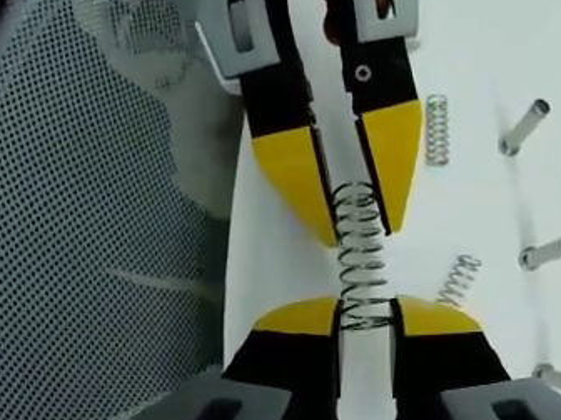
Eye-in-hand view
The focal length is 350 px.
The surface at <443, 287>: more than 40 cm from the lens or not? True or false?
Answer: False.
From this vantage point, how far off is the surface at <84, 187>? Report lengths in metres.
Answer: Roughly 0.186 m from the viewpoint.
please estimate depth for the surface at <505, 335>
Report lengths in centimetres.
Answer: About 18.3 cm from the camera.
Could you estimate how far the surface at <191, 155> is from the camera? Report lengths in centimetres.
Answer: Depth: 25.8 cm.
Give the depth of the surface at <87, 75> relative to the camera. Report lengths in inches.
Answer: About 7.0 in.
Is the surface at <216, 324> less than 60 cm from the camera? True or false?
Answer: True.
